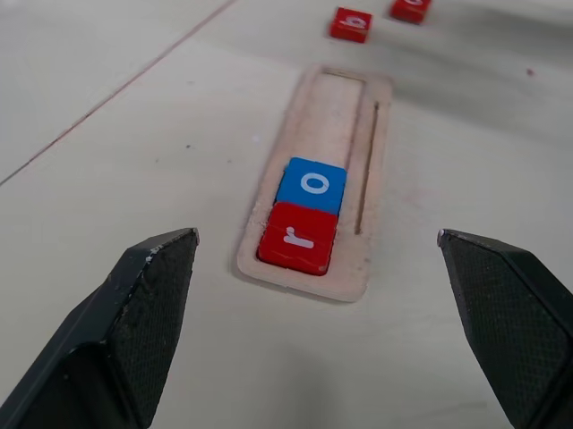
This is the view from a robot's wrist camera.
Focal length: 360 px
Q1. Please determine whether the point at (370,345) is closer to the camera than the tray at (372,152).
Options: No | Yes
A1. Yes

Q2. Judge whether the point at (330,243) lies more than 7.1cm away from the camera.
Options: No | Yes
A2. Yes

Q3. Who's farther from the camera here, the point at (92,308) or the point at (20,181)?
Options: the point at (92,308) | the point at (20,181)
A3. the point at (20,181)

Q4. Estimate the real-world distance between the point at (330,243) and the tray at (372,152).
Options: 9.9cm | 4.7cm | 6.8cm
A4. 6.8cm

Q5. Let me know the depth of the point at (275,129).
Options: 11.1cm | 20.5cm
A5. 20.5cm

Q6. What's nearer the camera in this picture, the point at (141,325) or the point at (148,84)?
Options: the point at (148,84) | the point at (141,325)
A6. the point at (141,325)

